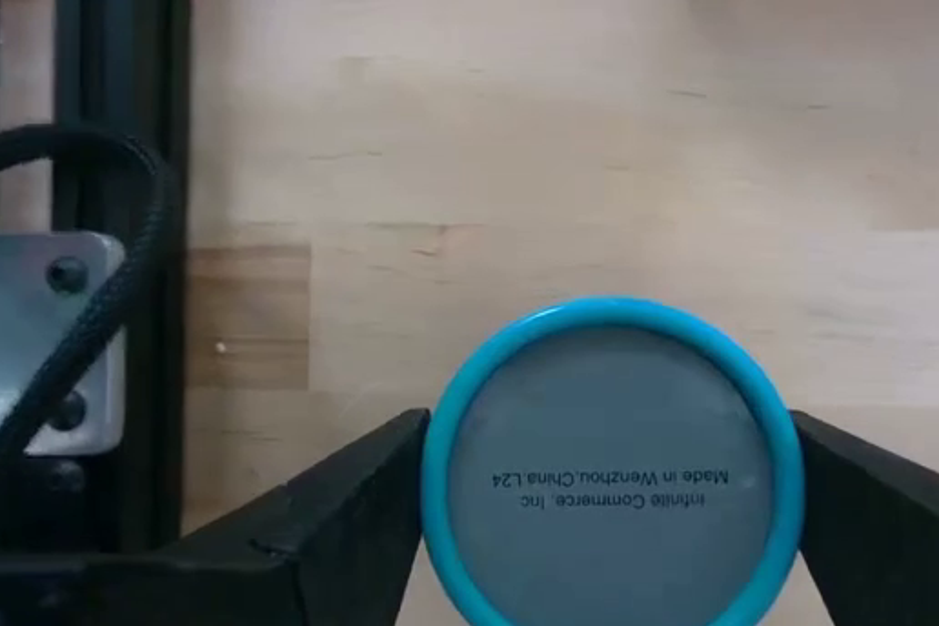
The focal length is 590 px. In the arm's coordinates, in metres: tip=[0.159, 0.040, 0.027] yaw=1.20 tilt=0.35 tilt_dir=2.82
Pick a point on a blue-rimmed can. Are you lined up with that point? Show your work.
Blue-rimmed can: pixel (605, 477)
Going straight down, the gripper lands at: (605, 436)
Gap right in the image: about -0.002 m
Gap up in the image: about -0.004 m
Image right, in the arm's axes = (cos(yaw), sin(yaw)) = (cos(1.20), sin(1.20)) = (0.362, 0.932)
Image up, in the arm's axes = (-sin(yaw), cos(yaw)) = (-0.932, 0.362)
Move = gap right * image right + gap up * image up = -0.002 * (0.362, 0.932) + (-0.004) * (-0.932, 0.362) = (0.003, -0.003) m
Goal = tip + move = (0.159, 0.040) + (0.003, -0.003) = (0.162, 0.037) m
Distance to move = sqrt(0.003^2 + (-0.003)^2) = 0.004 m
Lined up (within 0.02 m)? 0.004 < 0.02, so yes
